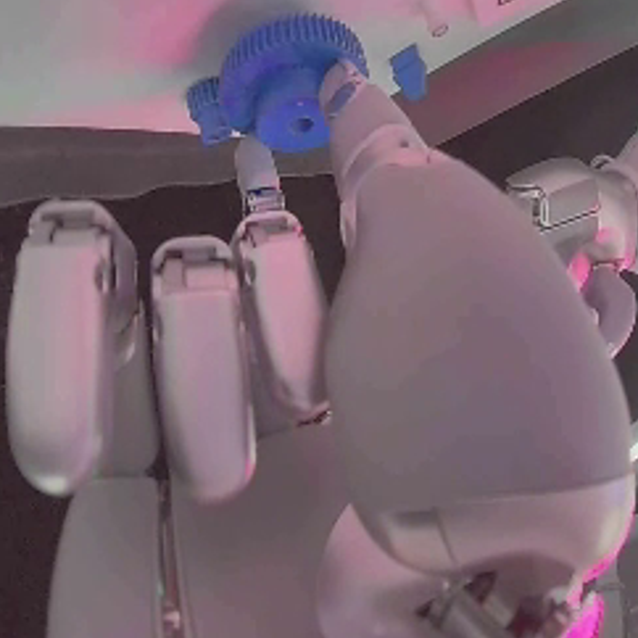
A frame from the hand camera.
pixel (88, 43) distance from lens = 10.2 cm
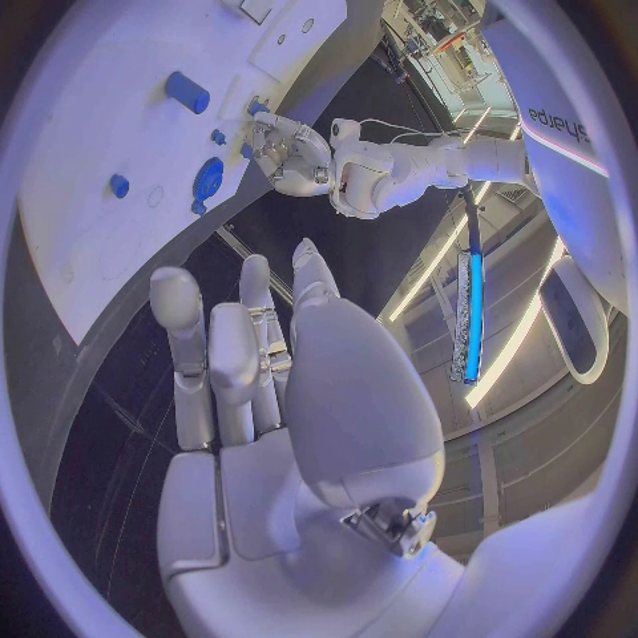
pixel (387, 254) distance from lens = 127.4 cm
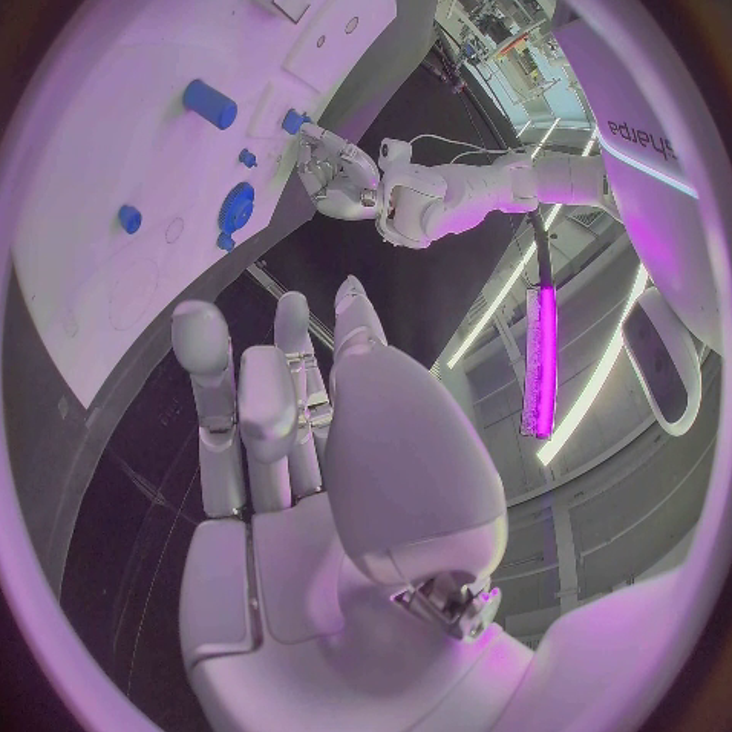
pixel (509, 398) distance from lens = 265.1 cm
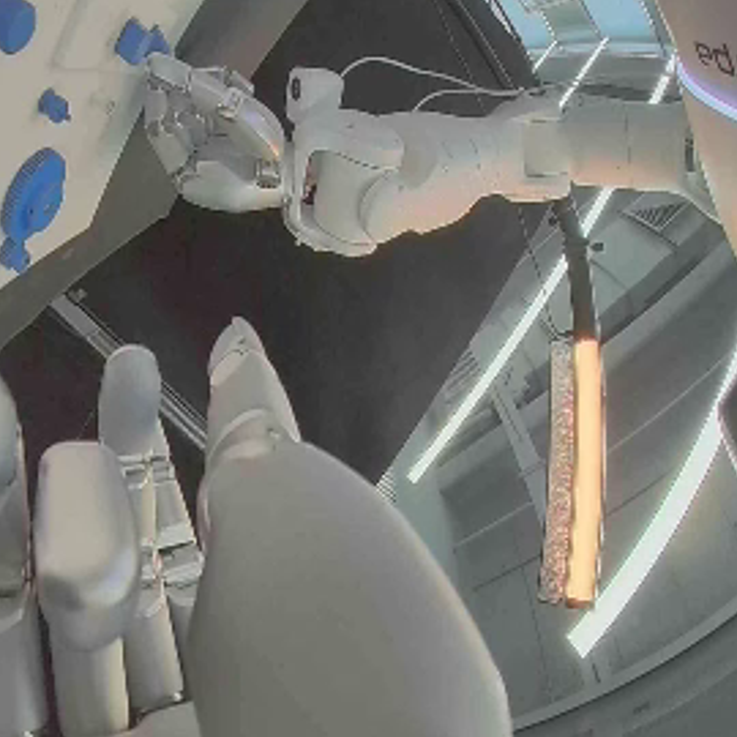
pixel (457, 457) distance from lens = 315.3 cm
